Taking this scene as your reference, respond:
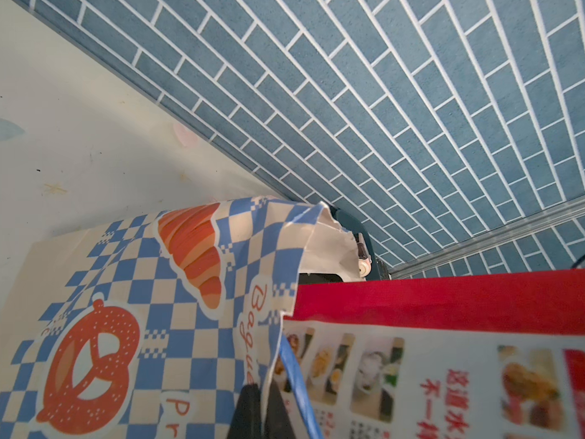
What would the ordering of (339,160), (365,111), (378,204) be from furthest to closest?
(378,204) > (339,160) > (365,111)

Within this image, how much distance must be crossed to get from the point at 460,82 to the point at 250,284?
59.6 cm

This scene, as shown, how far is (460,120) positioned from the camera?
0.61m

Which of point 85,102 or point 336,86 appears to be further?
point 336,86

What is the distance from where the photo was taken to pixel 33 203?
29.8cm

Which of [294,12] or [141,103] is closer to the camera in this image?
[294,12]

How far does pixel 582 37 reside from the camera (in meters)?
0.51

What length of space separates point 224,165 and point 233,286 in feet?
1.60

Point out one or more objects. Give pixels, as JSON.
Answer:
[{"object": "blue cord handle", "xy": [294, 376]}]

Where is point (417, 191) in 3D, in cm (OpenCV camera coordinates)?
(31.6, -6.5, 76.9)

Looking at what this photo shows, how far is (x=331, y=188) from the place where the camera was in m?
0.74

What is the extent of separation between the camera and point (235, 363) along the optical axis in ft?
0.38

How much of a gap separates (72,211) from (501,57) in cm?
69.8

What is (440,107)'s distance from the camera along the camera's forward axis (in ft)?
1.92

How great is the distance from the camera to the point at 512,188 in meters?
0.78

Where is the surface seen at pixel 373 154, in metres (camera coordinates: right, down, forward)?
(0.179, -0.136, 0.668)

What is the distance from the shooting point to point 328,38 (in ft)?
1.55

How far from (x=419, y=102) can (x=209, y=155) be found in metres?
0.42
